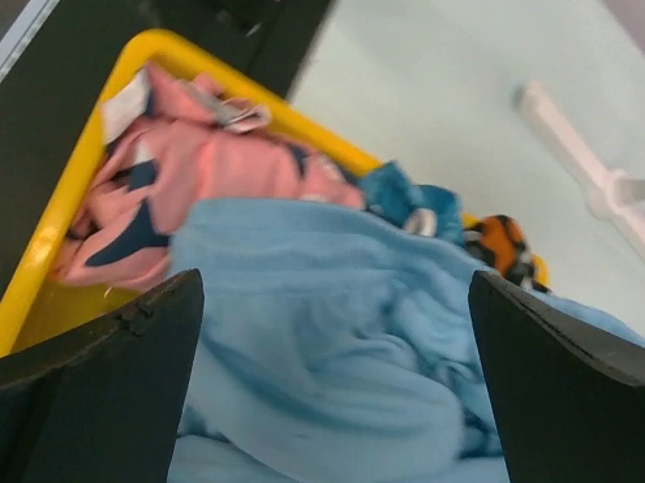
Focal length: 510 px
The range from the camera to point (534, 261) is 16.4 inches.
Weighing point (637, 331) against point (401, 449) for camera distance, the nearer is point (401, 449).
Point (495, 120) sits deeper in the scene than point (417, 249), by 9.8 inches.
The distance from the camera to point (360, 172) is 13.4 inches.
Judging by eye, point (401, 253) is 10.3 inches from the camera.
